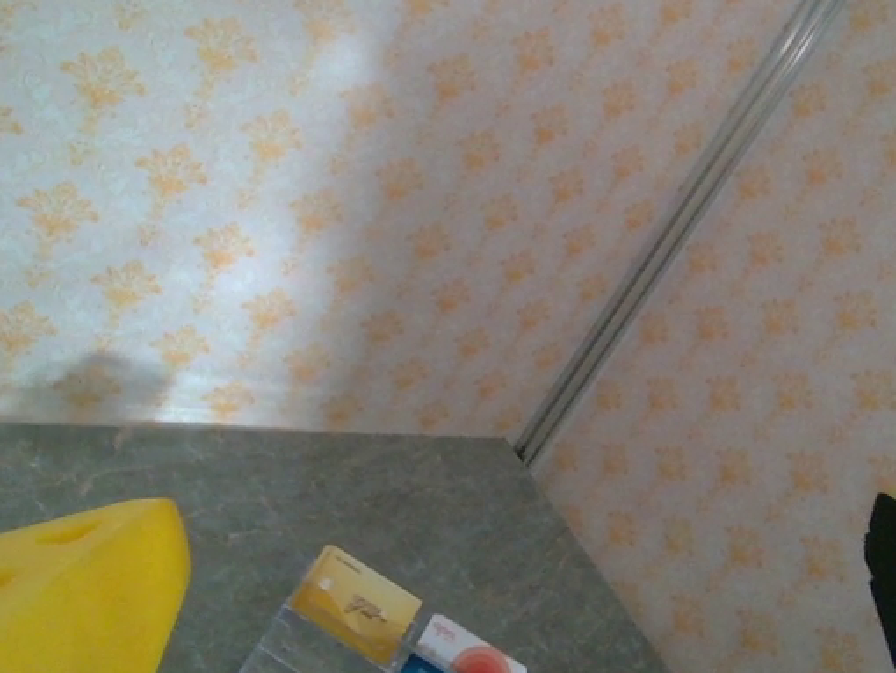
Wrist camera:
What's the depth to the gold card?
(a) 35.4 cm
(b) 56.0 cm
=> (b) 56.0 cm
length the gold card please
(a) 16.5 cm
(b) 9.3 cm
(c) 29.3 cm
=> (b) 9.3 cm
